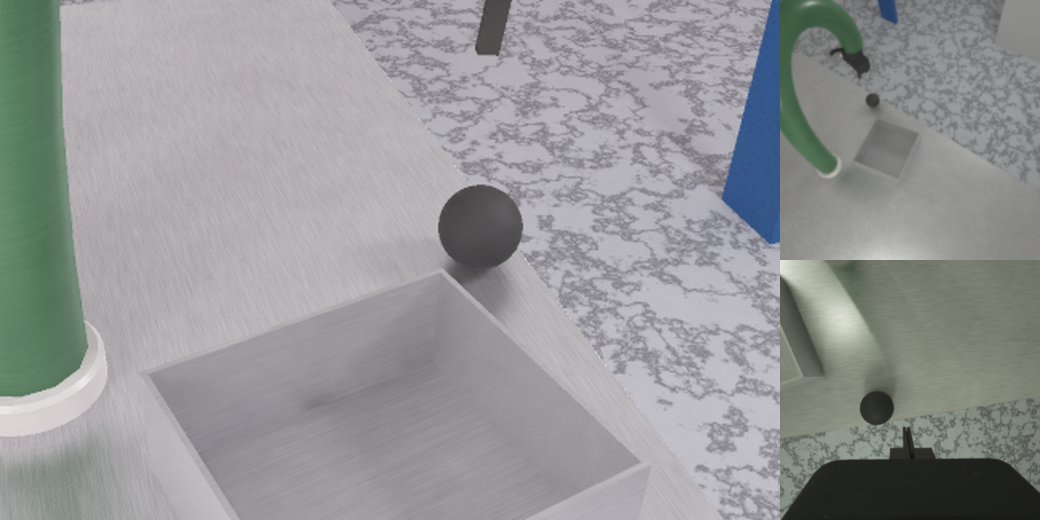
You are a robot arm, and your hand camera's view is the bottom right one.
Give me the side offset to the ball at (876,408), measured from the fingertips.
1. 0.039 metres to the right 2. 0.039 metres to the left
2
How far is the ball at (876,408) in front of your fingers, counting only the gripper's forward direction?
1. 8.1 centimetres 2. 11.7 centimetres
1
